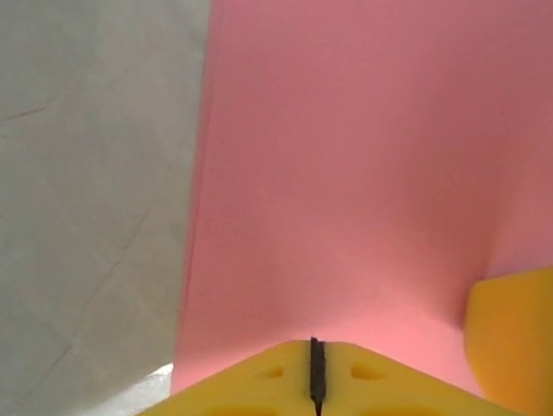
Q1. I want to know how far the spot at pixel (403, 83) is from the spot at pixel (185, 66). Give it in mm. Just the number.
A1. 42

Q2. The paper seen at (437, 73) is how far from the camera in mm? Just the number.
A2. 107

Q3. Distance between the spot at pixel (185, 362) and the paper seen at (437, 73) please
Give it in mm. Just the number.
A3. 71

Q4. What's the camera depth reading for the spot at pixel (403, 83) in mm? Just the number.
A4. 104

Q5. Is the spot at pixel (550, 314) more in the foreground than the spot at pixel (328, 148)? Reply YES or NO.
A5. YES

